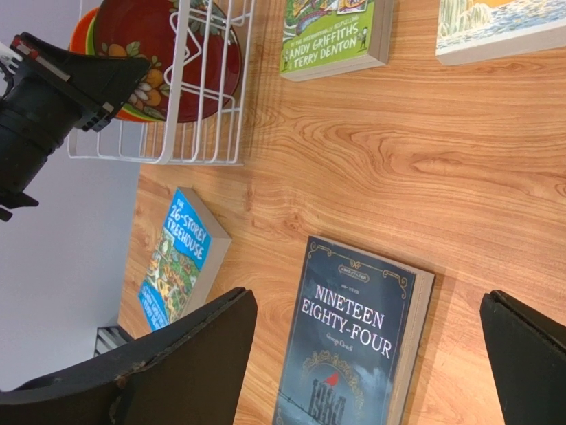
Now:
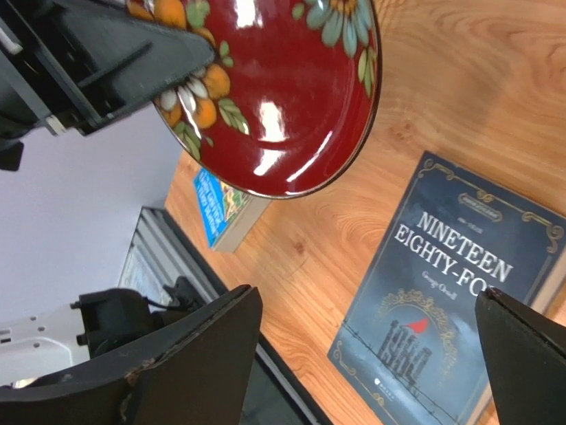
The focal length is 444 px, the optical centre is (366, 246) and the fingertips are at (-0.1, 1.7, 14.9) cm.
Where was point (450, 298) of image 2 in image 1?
[349, 351]
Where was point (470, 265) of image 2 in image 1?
[357, 320]
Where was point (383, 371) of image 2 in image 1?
out of view
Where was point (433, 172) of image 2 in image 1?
[318, 252]
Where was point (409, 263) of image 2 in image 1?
[315, 329]
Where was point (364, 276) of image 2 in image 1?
[286, 347]
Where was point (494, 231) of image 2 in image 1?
[366, 290]
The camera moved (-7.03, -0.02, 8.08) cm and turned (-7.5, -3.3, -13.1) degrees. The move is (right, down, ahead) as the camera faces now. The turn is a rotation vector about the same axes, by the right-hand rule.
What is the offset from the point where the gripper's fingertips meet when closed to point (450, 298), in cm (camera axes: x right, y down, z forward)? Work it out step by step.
Match in image 1: (349, 351)
Lens distortion: small
Corrected for the turn = (349, 351) rotated by (7.5, 3.3, 13.1) degrees = (358, 288)
Shift in x = 358 - 450 = -92 px
Pixels from centre = 358 - 366 = -8 px
Depth = (focal length × move right - pixels from centre × move ahead) / shift = (444 × (-7.03) - (-8) × 8.08) / (-92) = (-3121.32 - (-64.64)) / (-92) = -3056.68 / (-92) = 33.2 cm
Right of the camera = (x - centre x) × depth / focal length = (450 - 366) × 33.2 / 444 = 6.3 cm
Down from the camera = (y - centre y) × depth / focal length = (298 - 246) × 33.2 / 444 = 3.9 cm
Offset = (right, down, depth) - fingertips = (6.3, 3.9, 33.2) - (-0.1, 1.7, 14.9) = (6.4, 2.2, 18.3) cm
If I closed now, would that point be between the fingertips? no
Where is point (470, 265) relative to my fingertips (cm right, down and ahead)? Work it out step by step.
Match in image 1: (357, 320)
Lens distortion: small
Corrected for the turn = (357, 320) rotated by (7.5, 3.3, 13.1) degrees = (373, 261)
Shift in x = 373 - 470 = -97 px
Pixels from centre = 373 - 366 = 7 px
Depth = (focal length × move right - pixels from centre × move ahead) / shift = (444 × (-7.03) - 7 × 8.08) / (-97) = (-3121.32 - 56.56) / (-97) = -3177.88 / (-97) = 32.8 cm
Right of the camera = (x - centre x) × depth / focal length = (470 - 366) × 32.8 / 444 = 7.7 cm
Down from the camera = (y - centre y) × depth / focal length = (265 - 246) × 32.8 / 444 = 1.4 cm
Offset = (right, down, depth) - fingertips = (7.7, 1.4, 32.8) - (-0.1, 1.7, 14.9) = (7.8, -0.3, 17.9) cm
If I closed now, would that point be between the fingertips? no
